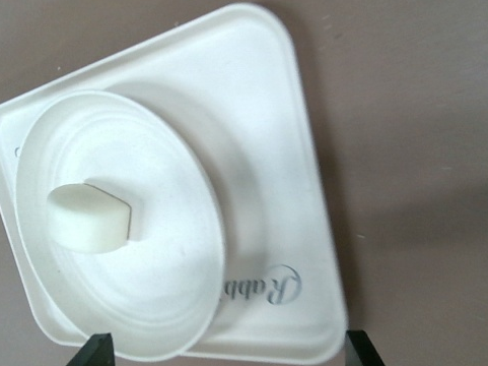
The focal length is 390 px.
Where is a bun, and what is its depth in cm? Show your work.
Position in the image: (89, 218)
Edges: (48, 218), (130, 218)
Size in pixels = 130 - 48 = 82 px
Real size ≈ 5.7 cm
Depth = focal length × real size / size in pixels = 390 × 5.7 / 82 = 27.1 cm
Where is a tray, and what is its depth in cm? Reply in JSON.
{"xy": [273, 132], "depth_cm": 23.9}
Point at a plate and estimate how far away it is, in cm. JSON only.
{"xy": [121, 265], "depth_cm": 32.2}
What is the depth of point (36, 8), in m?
0.306
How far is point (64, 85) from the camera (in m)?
0.307
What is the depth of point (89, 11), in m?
0.284
